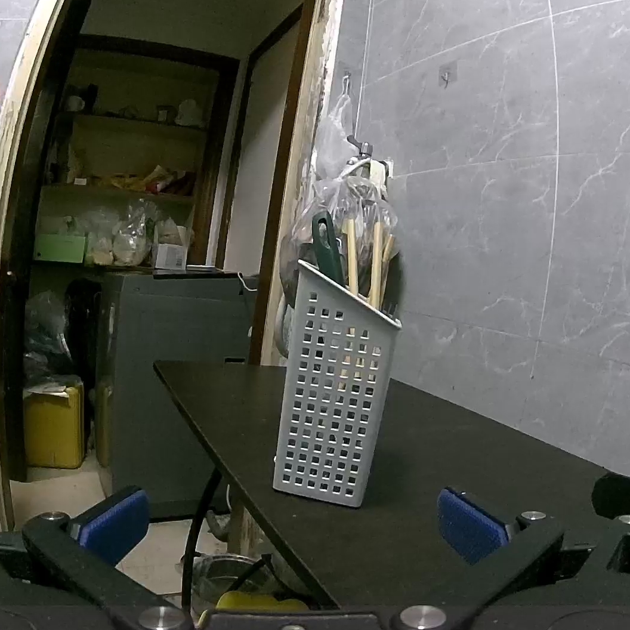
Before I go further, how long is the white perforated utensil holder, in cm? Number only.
15.4
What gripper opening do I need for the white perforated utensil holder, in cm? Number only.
7.1
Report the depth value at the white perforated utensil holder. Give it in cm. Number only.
30.7
